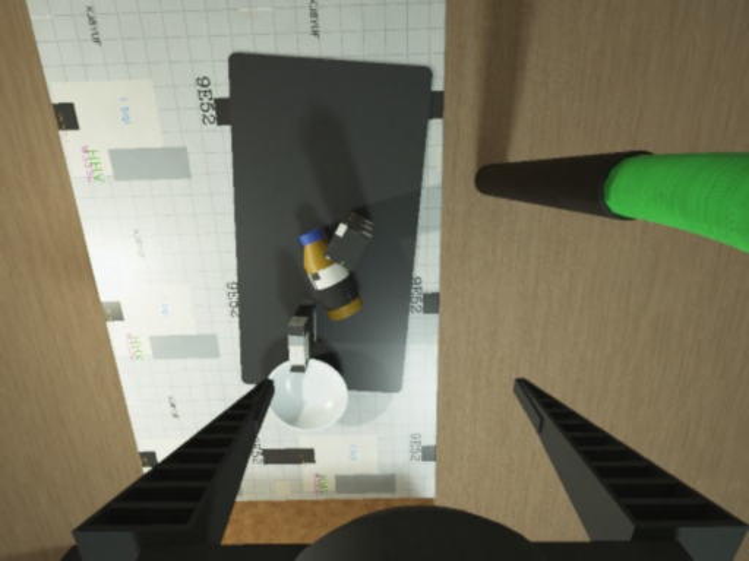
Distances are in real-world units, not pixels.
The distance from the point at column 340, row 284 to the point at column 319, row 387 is 0.19 m.
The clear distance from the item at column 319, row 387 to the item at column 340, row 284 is 0.07 m.
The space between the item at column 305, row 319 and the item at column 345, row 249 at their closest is 0.10 m.
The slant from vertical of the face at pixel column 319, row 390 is 89 deg.
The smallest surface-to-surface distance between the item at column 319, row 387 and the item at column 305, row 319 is 0.01 m.
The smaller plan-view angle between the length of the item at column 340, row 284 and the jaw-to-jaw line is 67 deg.
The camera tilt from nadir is 16 deg.
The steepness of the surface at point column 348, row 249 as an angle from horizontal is 0 deg.
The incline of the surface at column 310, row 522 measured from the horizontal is 90 deg.
